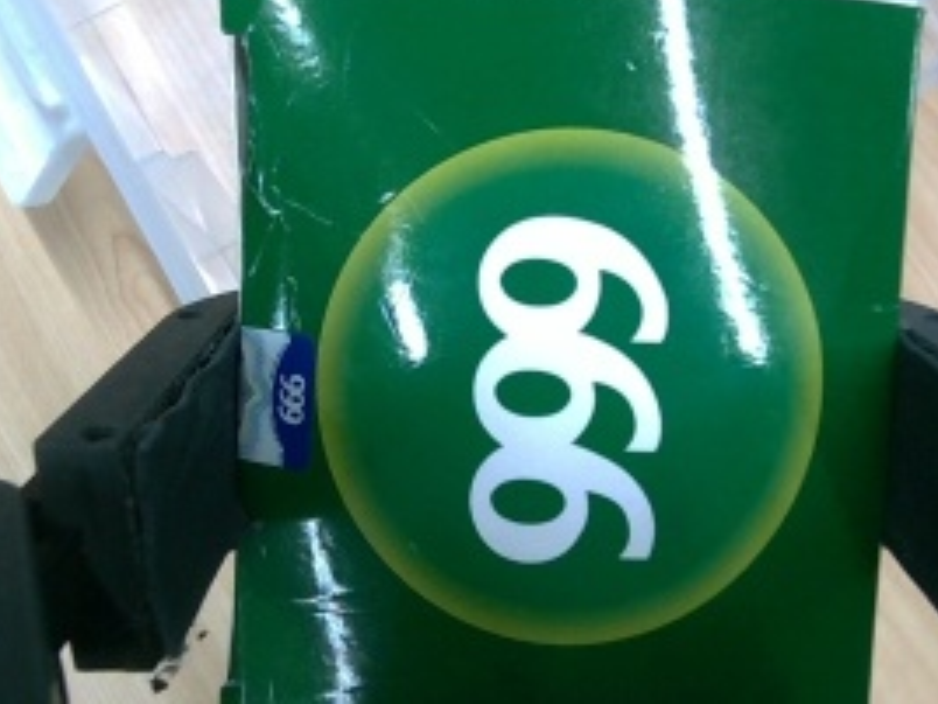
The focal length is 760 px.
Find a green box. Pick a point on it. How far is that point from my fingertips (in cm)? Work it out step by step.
Where the fingertips would meet: at (538, 327), depth ≈ 11.2 cm
Green box: at (575, 183), depth ≈ 7.8 cm
Forward = object depth - fingertip depth = 7.8 - 11.2 = -3.4 cm
Right of the fingertips ≈ 0.1 cm
Down from the fingertips ≈ -1.7 cm
Total distance = √(forward² + right² + down²) = √((-3.4)² + 0.1² + (-1.7)²) = 3.8 cm
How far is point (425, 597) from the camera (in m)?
0.084
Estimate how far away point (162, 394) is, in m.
0.071
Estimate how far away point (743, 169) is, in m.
0.078
